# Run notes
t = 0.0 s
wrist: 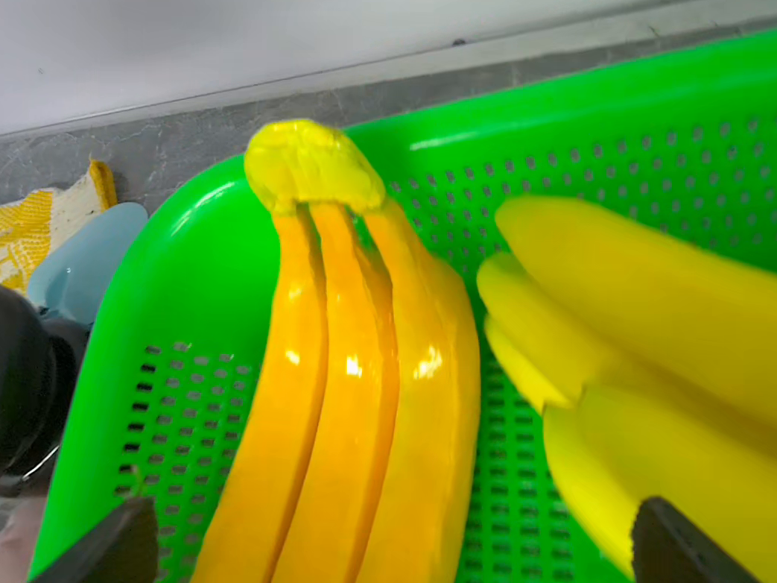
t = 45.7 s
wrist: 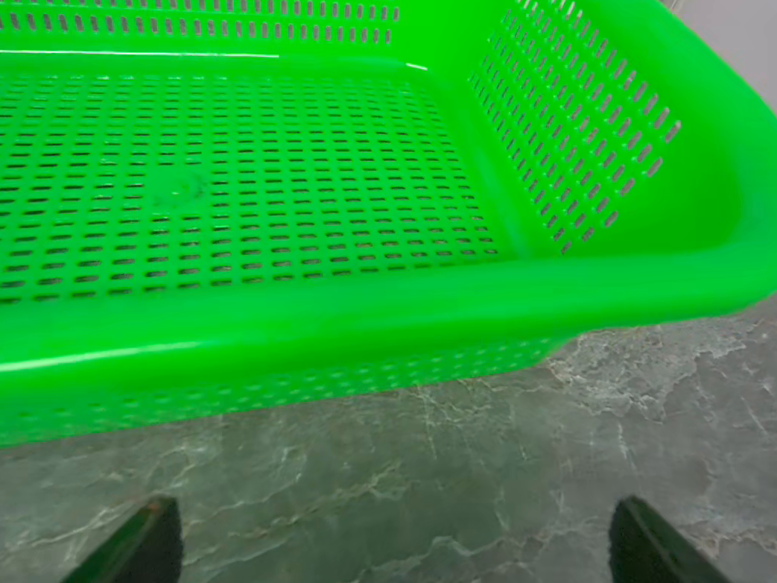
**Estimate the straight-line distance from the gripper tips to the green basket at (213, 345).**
4.8 cm

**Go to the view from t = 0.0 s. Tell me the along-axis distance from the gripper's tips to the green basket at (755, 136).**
8.7 cm

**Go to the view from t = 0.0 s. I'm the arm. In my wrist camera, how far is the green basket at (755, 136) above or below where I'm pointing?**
4.8 cm up

